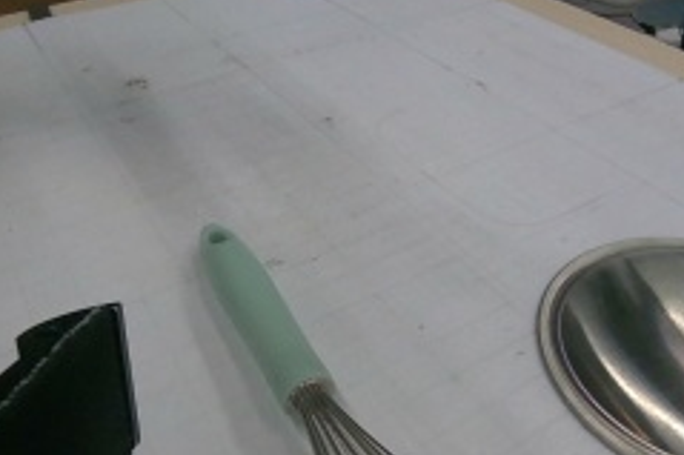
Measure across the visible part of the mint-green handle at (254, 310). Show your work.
Physical span ≈ 2.2 cm
Opposite edges: (235, 322), (280, 296)
Apparent span = √((280 − 235)² + (322 − 296)²) = 52 px
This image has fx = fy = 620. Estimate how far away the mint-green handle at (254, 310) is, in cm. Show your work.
Depth = focal length × physical span ÷ apparent span = 620 × 2.2 ÷ 52 = 26.2 cm
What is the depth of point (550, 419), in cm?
24.1
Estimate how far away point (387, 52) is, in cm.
49.1
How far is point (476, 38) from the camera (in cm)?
50.9
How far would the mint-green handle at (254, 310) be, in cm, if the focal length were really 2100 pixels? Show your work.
Depth = focal length × physical span ÷ apparent span = 2100 × 2.2 ÷ 52 = 88.8 cm
